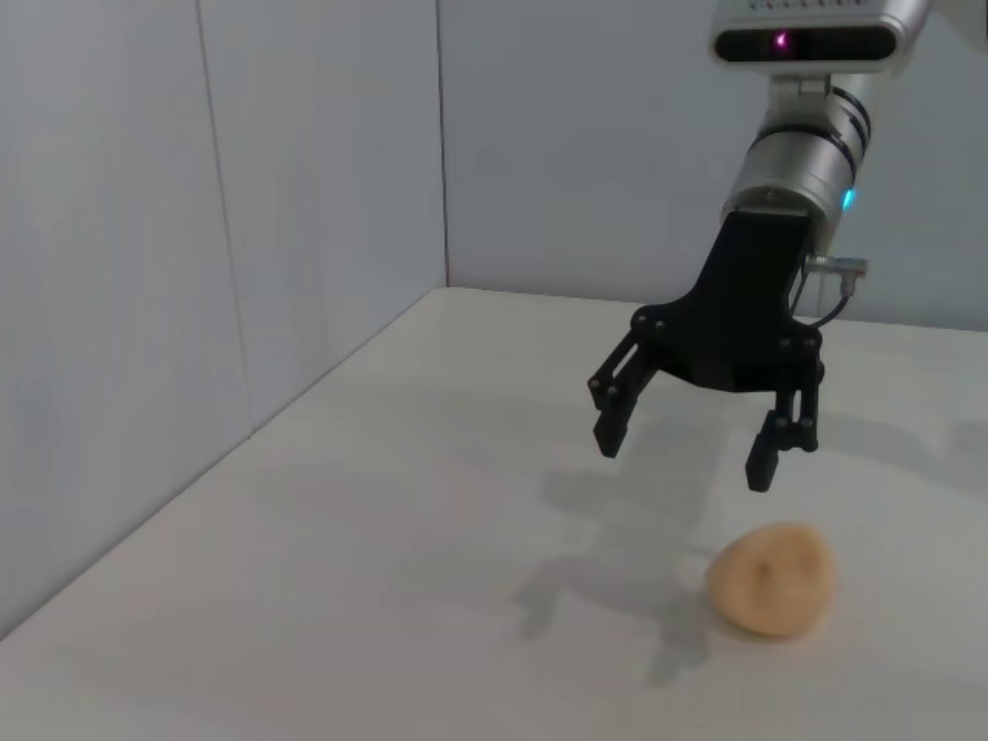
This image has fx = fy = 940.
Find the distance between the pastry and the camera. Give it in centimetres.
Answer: 47.8
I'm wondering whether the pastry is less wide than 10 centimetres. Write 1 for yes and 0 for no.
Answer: 1
